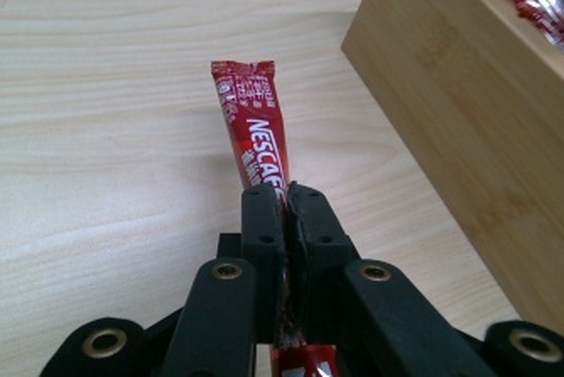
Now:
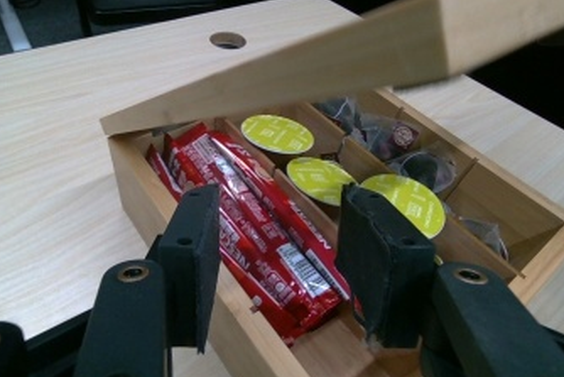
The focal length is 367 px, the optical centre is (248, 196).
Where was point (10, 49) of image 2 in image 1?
out of view
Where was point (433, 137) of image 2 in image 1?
out of view
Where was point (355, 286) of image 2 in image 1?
on the gripper
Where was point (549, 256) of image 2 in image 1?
out of view
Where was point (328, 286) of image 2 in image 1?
out of view
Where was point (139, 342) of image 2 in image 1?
on the gripper
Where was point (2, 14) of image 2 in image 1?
out of view
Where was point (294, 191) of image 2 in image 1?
out of view
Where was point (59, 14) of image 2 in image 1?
out of view
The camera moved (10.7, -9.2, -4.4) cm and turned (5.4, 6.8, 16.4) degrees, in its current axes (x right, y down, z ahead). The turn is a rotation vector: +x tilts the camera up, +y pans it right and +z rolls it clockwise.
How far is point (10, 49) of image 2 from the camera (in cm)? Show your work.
Same point in image 1: out of view, so can't triangulate
Depth ~ 156.9 cm
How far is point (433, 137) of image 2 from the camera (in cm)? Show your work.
Same point in image 1: out of view, so can't triangulate
Depth ~ 28.6 cm
